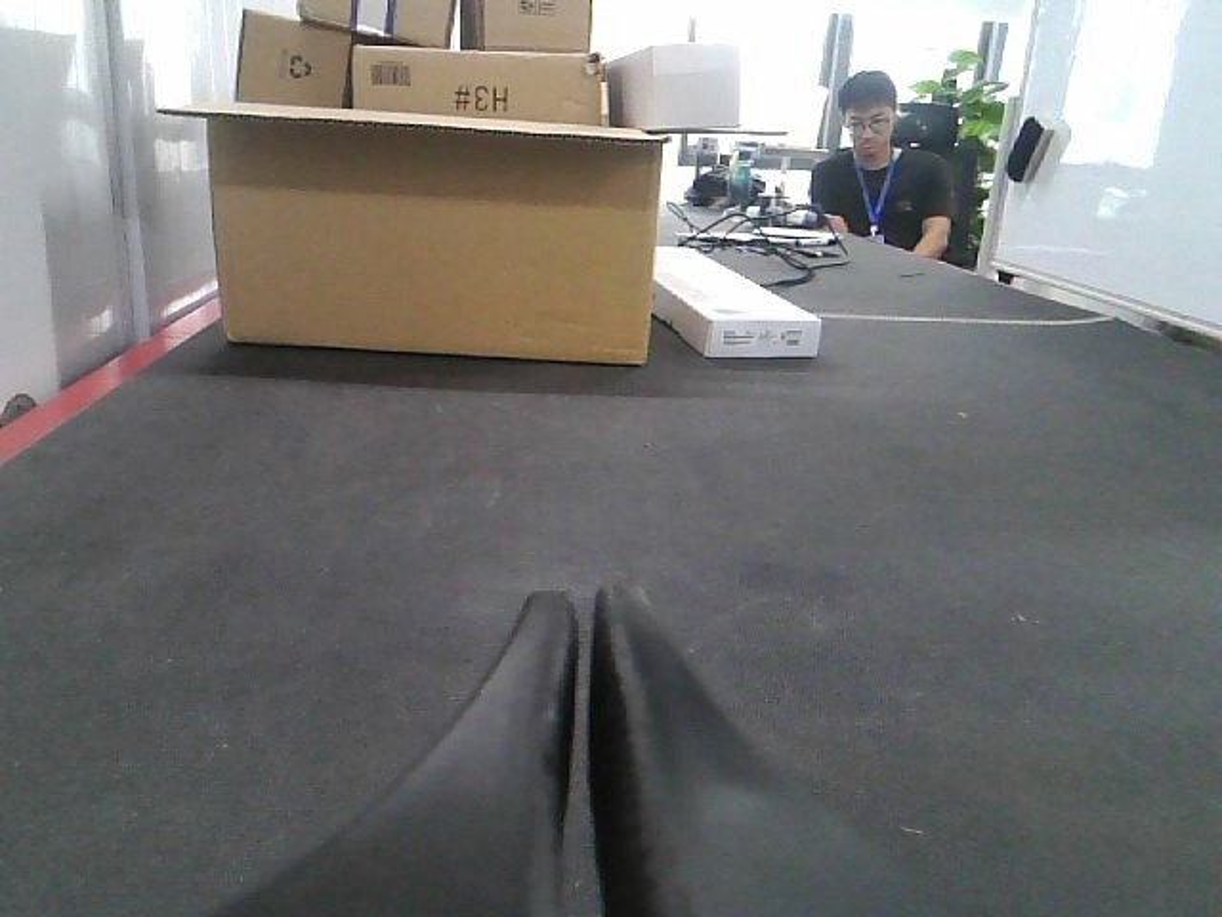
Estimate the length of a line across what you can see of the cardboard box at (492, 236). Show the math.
Actual span ≈ 44.8 cm
Edges: (214, 220), (652, 246)
Span in the image = √((652 − 214)² + (246 − 220)²) = 439 px
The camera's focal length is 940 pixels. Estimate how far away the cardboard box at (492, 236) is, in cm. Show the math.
Depth = focal length × actual span ÷ span in the image = 940 × 44.8 ÷ 439 = 95.9 cm
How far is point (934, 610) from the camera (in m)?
0.536
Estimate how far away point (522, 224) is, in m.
0.966
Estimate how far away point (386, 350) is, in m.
1.017
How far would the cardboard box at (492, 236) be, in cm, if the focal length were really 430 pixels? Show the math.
Depth = focal length × actual span ÷ span in the image = 430 × 44.8 ÷ 439 = 43.9 cm
